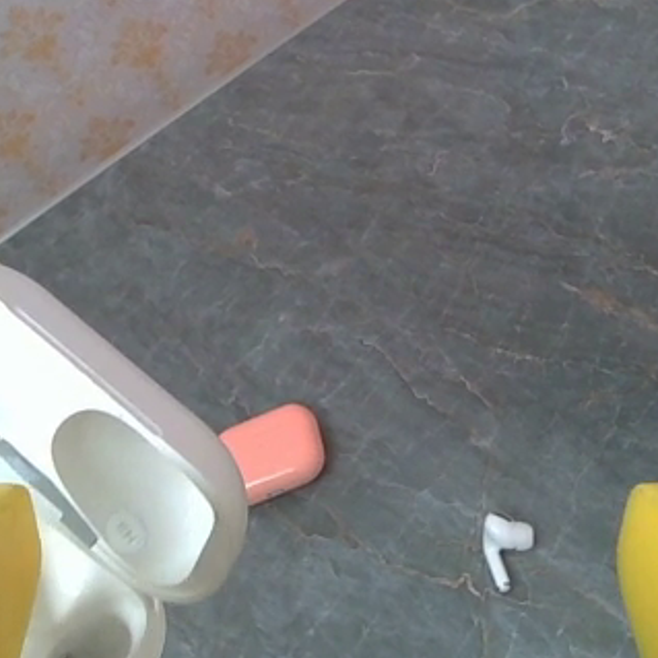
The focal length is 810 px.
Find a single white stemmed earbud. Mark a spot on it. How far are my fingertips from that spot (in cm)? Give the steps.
Where the fingertips would meet: pixel (329, 521), depth ≈ 9.3 cm
Single white stemmed earbud: pixel (504, 543), depth ≈ 35.9 cm
Ahead = object depth - fingertip depth = 35.9 - 9.3 = 26.6 cm
Right of the fingertips ≈ 7.9 cm
Down from the fingertips ≈ 11.0 cm
Distance = sqrt(ahead^2 + right^2 + down^2) = sqrt(26.6^2 + 7.9^2 + 11.0^2) = 29.8 cm
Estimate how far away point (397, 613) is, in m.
0.36
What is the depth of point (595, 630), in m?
0.33
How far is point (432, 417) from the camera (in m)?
0.42
